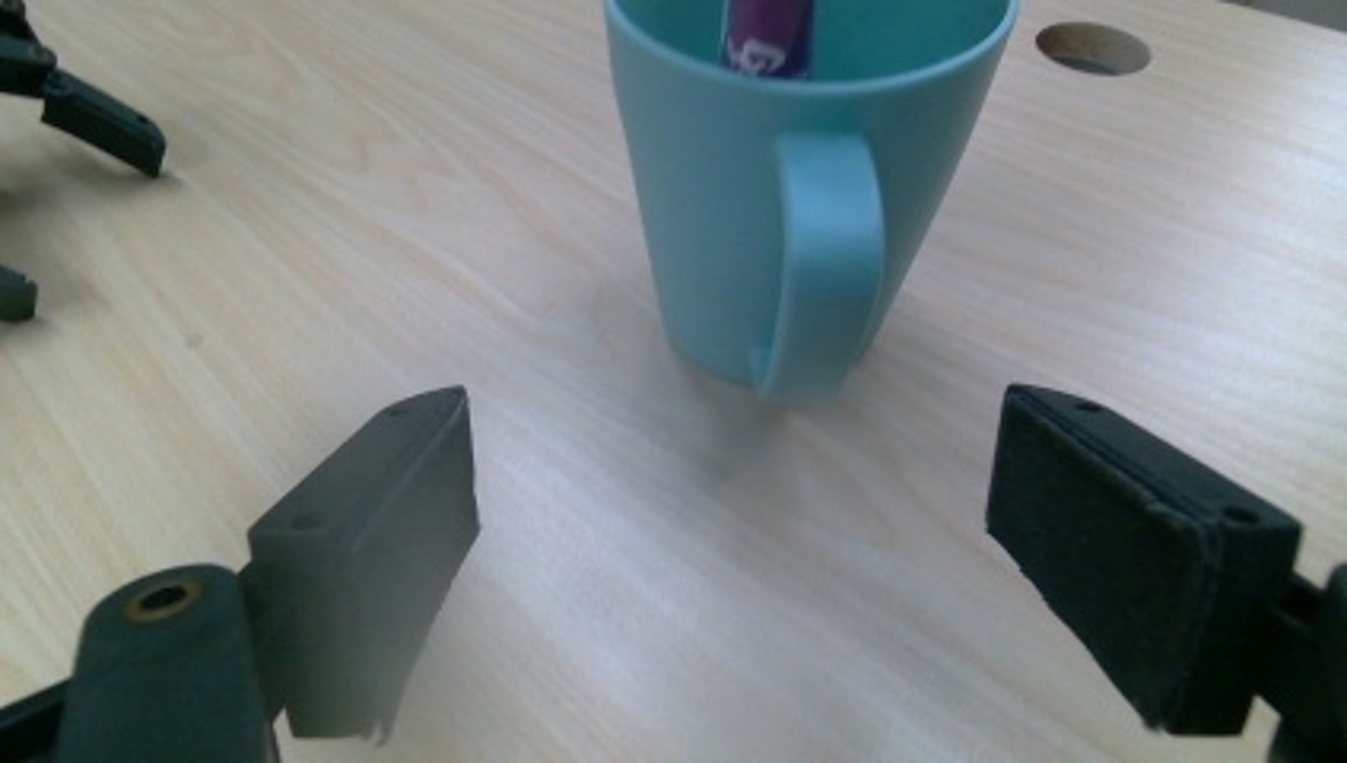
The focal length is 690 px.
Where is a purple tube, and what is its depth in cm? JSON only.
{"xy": [783, 46], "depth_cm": 11.7}
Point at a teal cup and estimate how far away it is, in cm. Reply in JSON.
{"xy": [792, 170], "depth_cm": 12.1}
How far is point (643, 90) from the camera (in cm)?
14.0
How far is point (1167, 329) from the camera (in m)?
0.22
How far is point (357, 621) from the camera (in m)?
0.07
